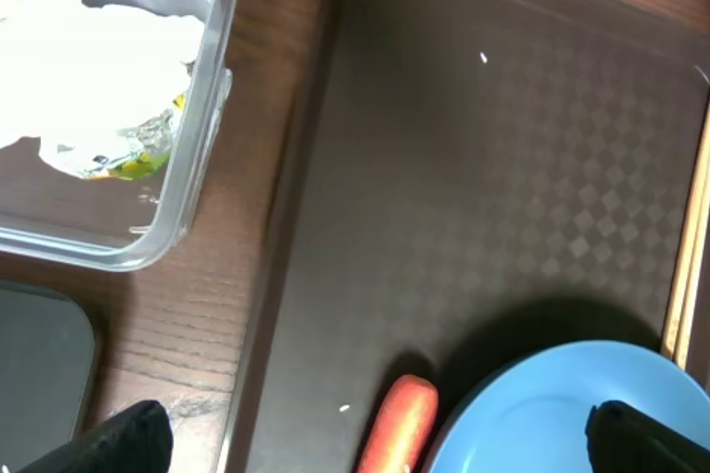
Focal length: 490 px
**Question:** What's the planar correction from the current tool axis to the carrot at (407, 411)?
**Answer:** right by 1.3 cm, then down by 11.9 cm

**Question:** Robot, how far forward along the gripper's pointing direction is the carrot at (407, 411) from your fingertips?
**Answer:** 12.8 cm

